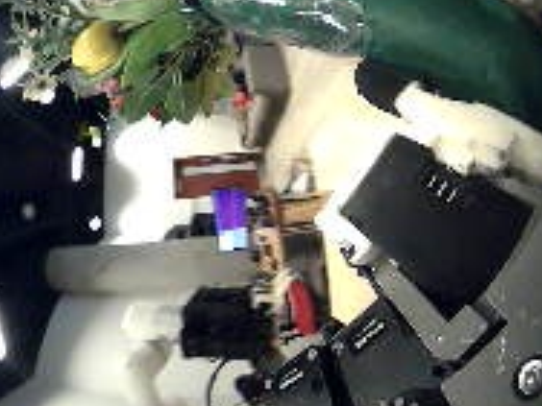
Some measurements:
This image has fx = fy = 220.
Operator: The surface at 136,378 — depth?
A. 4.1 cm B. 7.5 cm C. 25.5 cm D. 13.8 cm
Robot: C. 25.5 cm
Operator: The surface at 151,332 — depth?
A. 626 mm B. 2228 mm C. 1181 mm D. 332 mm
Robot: D. 332 mm
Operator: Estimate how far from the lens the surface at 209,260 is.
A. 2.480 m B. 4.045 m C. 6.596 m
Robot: A. 2.480 m
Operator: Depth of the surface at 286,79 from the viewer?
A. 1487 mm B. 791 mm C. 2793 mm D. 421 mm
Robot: C. 2793 mm
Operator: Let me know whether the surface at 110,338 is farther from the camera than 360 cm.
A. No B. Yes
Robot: A. No
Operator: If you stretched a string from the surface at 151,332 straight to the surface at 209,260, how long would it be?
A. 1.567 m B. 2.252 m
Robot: B. 2.252 m
